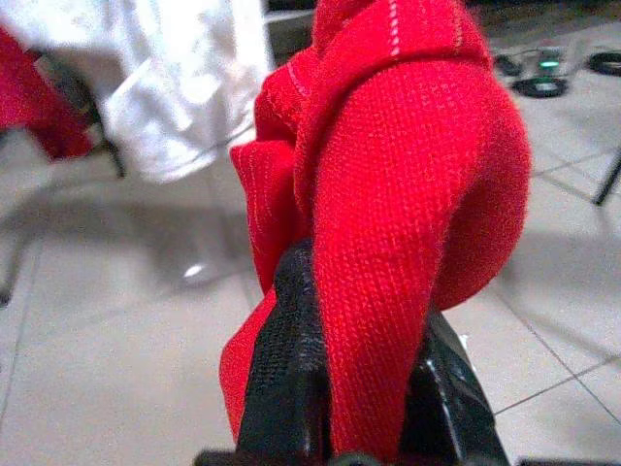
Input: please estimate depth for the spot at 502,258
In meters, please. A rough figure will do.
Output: 0.07
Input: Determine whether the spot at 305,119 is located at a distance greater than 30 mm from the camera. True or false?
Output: true
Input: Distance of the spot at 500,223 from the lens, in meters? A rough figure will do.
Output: 0.07
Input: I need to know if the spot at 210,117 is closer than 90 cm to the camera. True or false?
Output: true
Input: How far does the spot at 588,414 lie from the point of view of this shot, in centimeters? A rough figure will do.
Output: 72
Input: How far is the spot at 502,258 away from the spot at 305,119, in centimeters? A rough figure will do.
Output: 5
